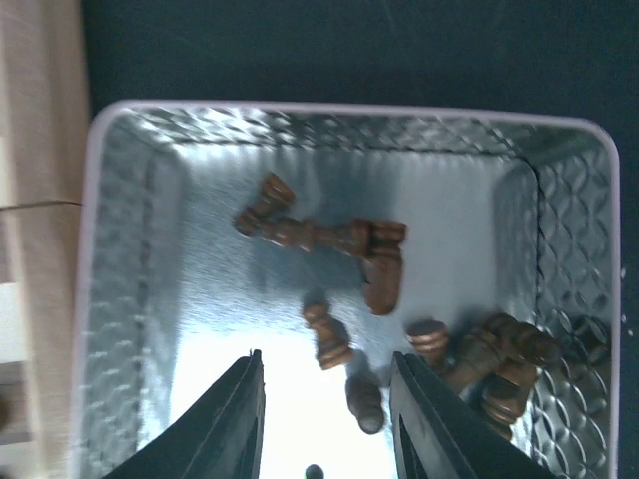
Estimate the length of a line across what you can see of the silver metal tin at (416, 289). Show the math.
True size ≈ 17.3 cm
Endpoints: (78, 289), (619, 289)
Size in pixels = 619 − 78 = 541 px
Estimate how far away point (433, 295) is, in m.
0.171
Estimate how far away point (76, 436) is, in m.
0.121
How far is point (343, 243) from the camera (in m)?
0.156
